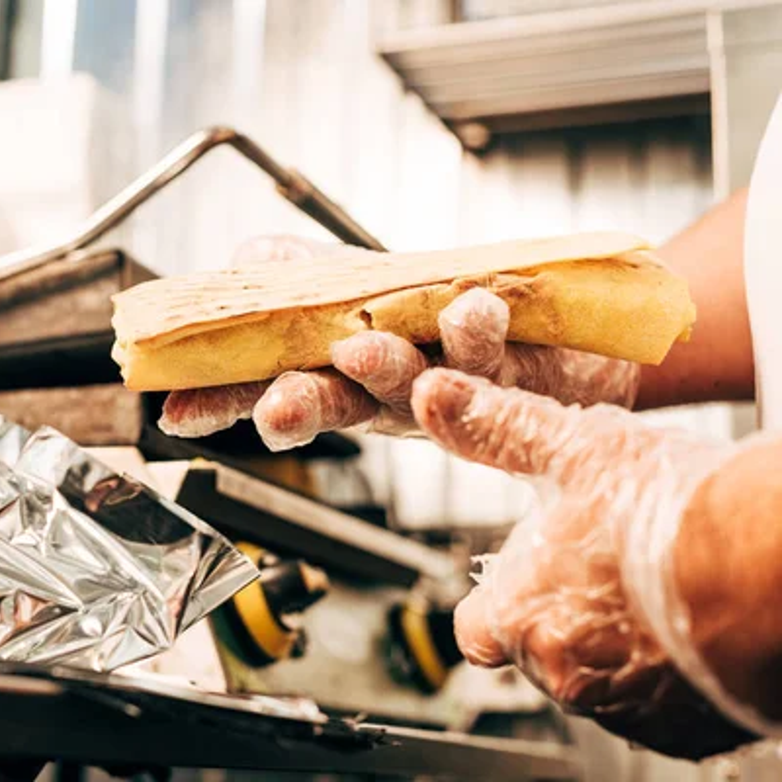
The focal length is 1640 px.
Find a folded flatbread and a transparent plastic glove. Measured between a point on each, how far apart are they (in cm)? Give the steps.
Folded flatbread: pixel (395, 304), depth ~ 58.9 cm
Transparent plastic glove: pixel (390, 374), depth ~ 59.8 cm
Offset in the image plane ~ 2.5 cm
Depth offset = 59.8 - 58.9 = 0.9 cm
Total distance = sqrt(offset in the image plane**2 + depth offset**2) = sqrt(2.5**2 + 0.9**2) = 2.7 cm
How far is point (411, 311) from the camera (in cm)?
59.2
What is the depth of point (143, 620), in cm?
59.2
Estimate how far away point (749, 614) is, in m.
0.496
